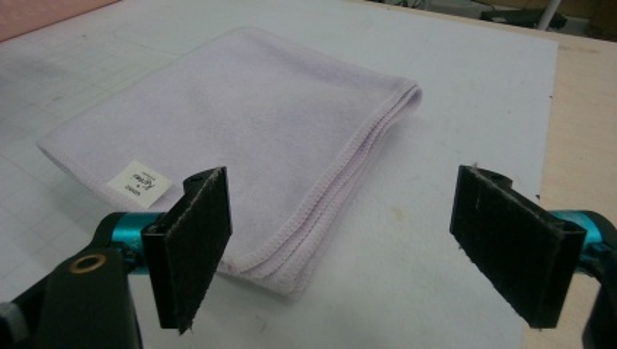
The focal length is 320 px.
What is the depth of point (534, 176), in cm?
20.7
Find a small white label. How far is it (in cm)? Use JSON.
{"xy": [137, 181], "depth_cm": 16.1}
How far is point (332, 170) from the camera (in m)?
0.171
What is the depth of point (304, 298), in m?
0.155
